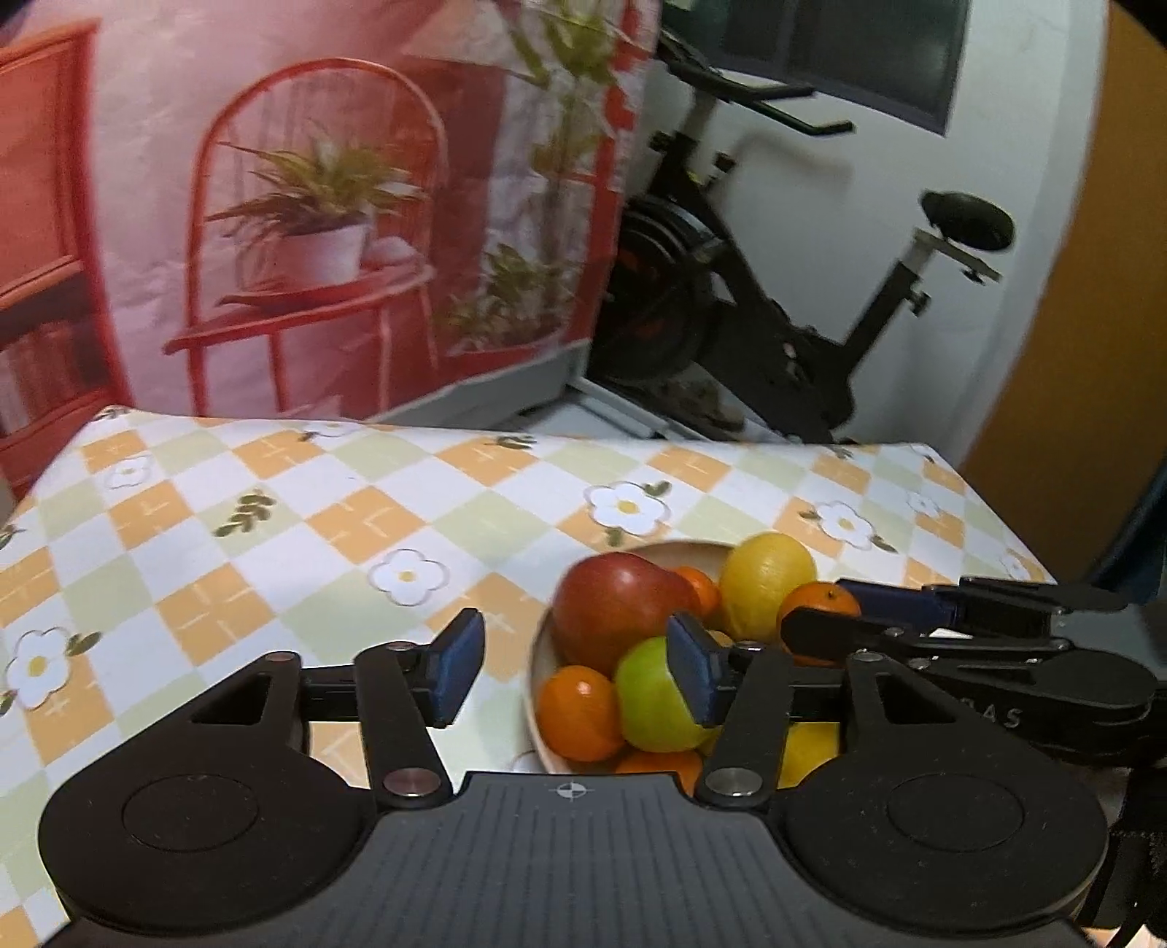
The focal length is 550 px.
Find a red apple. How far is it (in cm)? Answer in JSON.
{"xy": [613, 600], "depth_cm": 22.6}
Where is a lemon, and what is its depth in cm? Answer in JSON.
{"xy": [767, 567], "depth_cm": 26.1}
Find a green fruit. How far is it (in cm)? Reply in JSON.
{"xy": [658, 722], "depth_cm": 17.9}
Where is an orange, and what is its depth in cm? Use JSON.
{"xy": [577, 709], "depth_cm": 20.3}
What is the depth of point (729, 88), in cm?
77.7
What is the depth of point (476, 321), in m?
0.983
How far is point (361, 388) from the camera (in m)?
0.841
